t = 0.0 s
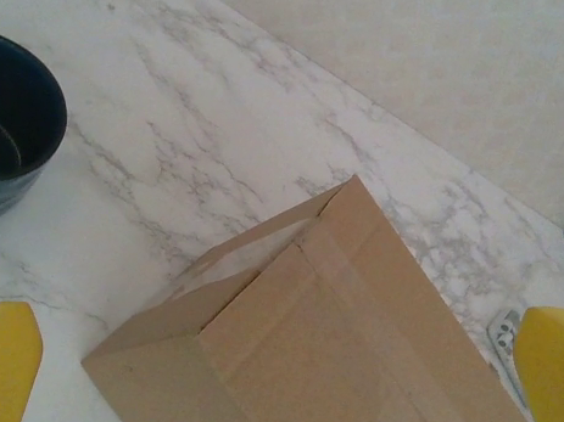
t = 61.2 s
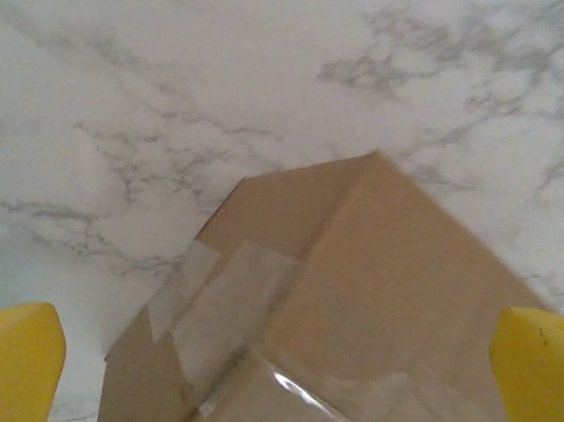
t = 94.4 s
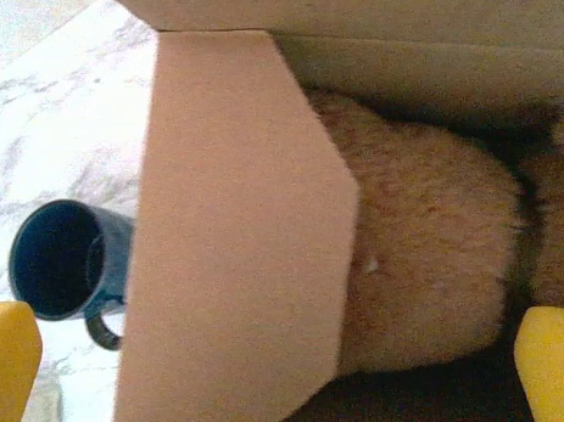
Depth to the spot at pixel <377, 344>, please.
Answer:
Along the camera's viewing axis, the spot at pixel <377, 344> is 17.4 centimeters out.
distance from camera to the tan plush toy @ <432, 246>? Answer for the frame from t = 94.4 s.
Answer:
Along the camera's viewing axis, the tan plush toy @ <432, 246> is 17.0 centimeters out.
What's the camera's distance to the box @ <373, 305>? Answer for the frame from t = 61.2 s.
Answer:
Measured from the camera, the box @ <373, 305> is 14.3 centimeters away.
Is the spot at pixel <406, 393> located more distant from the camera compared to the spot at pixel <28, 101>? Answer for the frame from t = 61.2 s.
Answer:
no
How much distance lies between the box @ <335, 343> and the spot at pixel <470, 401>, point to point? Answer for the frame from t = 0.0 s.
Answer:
The real-world distance between the box @ <335, 343> and the spot at pixel <470, 401> is approximately 9.3 centimeters.
